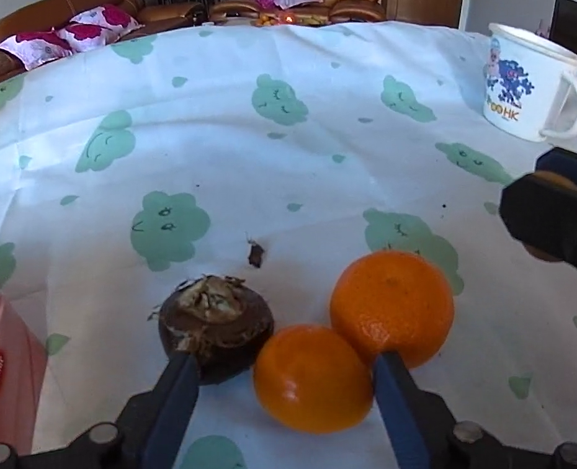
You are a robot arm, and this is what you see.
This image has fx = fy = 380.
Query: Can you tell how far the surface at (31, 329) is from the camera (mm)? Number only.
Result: 146
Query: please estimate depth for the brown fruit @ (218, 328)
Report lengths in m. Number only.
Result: 0.126
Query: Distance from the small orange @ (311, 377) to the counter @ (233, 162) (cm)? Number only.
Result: 17.0
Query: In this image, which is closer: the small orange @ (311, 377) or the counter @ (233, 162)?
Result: small orange
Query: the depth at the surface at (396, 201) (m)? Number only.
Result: 0.217
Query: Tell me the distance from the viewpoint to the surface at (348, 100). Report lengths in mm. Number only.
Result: 327
